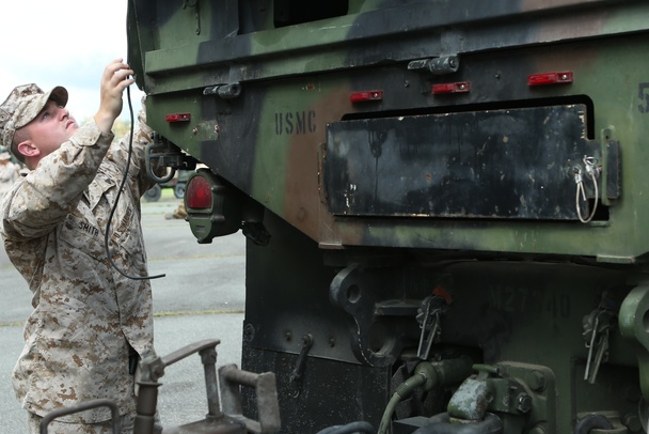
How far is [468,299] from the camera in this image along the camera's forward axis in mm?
3421

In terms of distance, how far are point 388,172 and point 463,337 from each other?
2.07 feet

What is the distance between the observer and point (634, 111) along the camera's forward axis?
2.67 meters

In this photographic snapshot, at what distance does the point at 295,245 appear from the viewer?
401 cm

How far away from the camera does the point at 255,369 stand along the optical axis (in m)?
4.19

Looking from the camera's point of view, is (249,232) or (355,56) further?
(249,232)

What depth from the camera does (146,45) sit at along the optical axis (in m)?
4.06

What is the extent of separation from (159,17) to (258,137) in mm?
741

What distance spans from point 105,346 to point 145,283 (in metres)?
0.27

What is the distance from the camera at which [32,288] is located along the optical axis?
380 cm

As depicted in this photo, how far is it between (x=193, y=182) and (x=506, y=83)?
1.40 meters

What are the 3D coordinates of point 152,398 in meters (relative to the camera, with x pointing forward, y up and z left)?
(2.42, -0.41, 0.39)

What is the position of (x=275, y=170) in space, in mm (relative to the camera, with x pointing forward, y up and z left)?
(3566, 156, 163)

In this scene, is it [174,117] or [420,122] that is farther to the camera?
[174,117]

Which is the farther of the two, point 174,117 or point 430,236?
point 174,117

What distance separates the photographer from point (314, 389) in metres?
3.94

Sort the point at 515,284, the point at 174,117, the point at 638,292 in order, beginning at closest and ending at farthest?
the point at 638,292 → the point at 515,284 → the point at 174,117

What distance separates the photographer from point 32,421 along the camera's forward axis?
3.72 meters

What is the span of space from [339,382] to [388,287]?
19.6 inches

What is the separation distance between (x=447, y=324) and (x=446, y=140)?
2.37 feet

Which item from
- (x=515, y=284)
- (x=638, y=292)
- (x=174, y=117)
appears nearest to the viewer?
(x=638, y=292)

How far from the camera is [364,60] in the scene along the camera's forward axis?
10.5ft

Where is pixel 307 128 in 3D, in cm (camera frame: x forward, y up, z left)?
(344, 29, 5)
